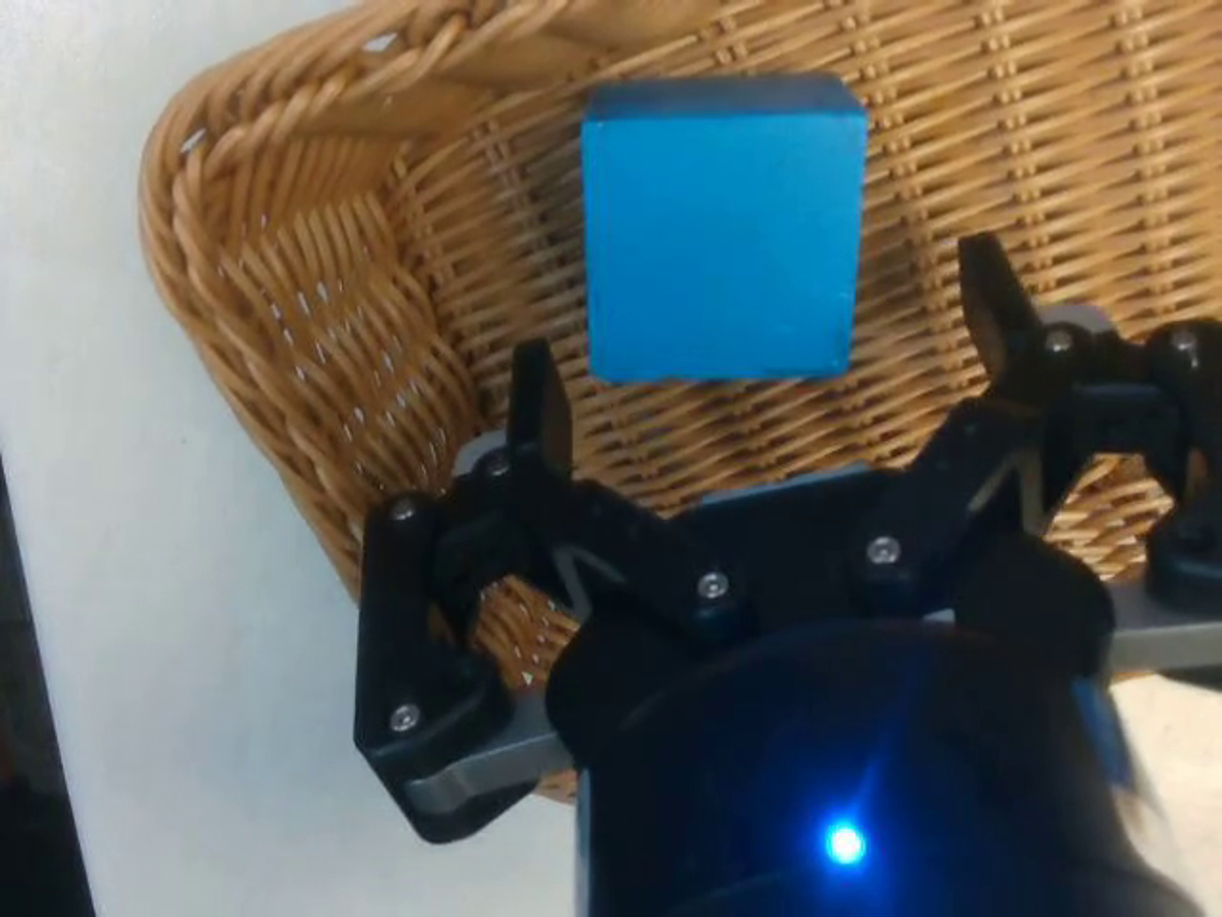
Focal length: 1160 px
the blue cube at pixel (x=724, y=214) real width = 4.9 centimetres.
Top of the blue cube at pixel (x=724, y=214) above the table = 6.9 centimetres.
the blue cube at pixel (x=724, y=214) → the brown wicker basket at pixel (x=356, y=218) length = 9.5 centimetres.
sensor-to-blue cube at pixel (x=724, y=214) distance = 21.0 centimetres.
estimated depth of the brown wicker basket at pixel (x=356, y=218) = 26.3 centimetres.
